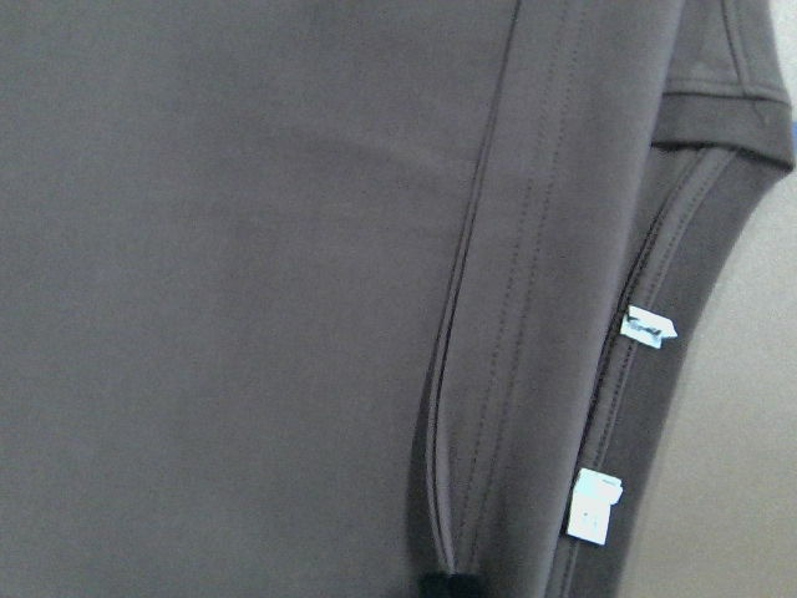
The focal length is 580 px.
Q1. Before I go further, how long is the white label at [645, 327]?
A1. 0.6 inches

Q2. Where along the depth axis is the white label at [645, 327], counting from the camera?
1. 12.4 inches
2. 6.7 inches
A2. 2

